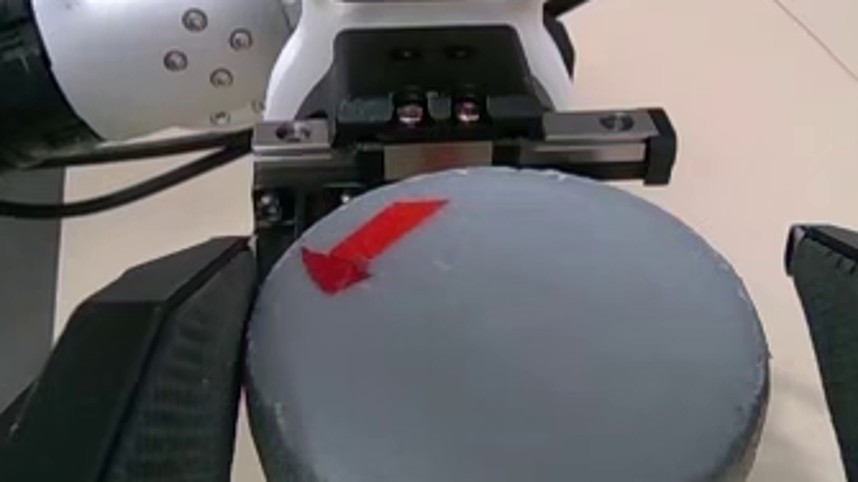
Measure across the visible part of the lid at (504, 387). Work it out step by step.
Actual size ~ 4.5 cm
Opposite edges: (252, 387), (767, 387)
Size in the image = 767 - 252 = 515 px
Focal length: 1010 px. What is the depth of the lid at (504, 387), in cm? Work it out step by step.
Distance from the camera = focal length * actual size / size in the image = 1010 * 4.5 / 515 = 8.8 cm
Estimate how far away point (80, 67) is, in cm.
24.6
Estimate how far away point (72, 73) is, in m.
0.247
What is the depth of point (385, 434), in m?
0.082
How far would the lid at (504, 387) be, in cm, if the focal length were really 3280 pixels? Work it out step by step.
Distance from the camera = focal length * actual size / size in the image = 3280 * 4.5 / 515 = 28.7 cm
